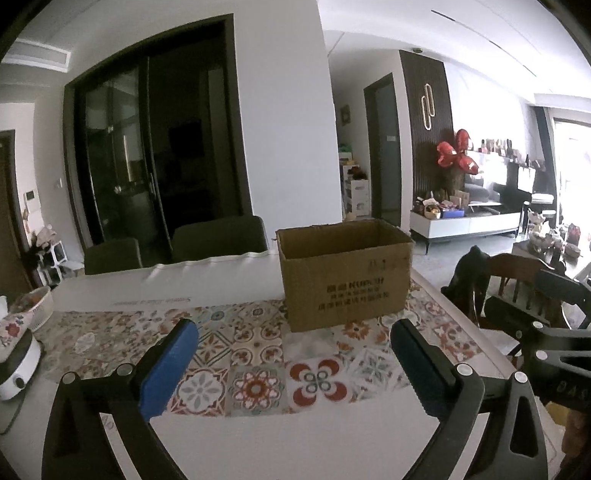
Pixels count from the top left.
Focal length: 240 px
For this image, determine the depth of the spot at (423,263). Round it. 2.1 meters
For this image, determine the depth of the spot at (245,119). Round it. 1.3 meters
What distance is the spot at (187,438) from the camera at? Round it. 0.2 meters
